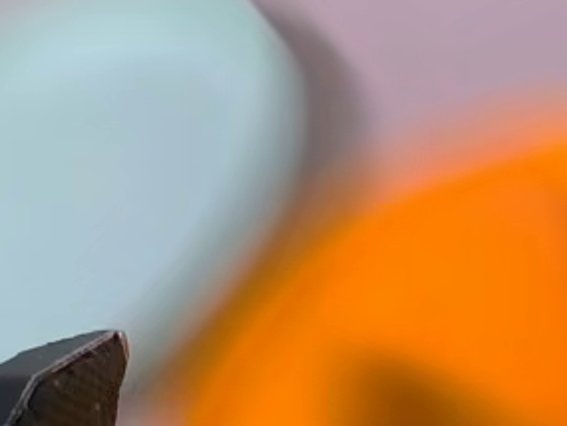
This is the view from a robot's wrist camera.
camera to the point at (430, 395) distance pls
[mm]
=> Roughly 168 mm.
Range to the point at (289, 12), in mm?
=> Roughly 278 mm.
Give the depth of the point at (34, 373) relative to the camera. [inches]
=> Roughly 3 in.
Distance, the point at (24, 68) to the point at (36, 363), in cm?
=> Roughly 26 cm.
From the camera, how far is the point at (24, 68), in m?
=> Roughly 0.32 m.
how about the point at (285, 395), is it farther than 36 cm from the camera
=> No.
